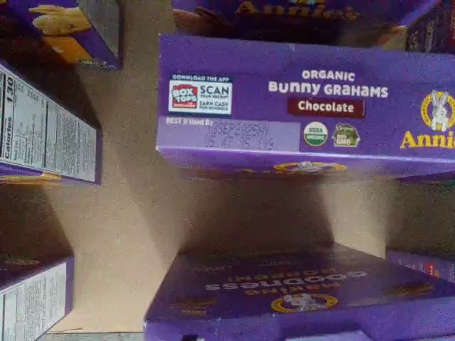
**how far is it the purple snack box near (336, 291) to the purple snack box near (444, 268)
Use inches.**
5.5 in

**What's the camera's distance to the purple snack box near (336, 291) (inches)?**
7.8 in

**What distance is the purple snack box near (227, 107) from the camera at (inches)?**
6.6 in

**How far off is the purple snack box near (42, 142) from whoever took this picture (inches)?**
9.1 in

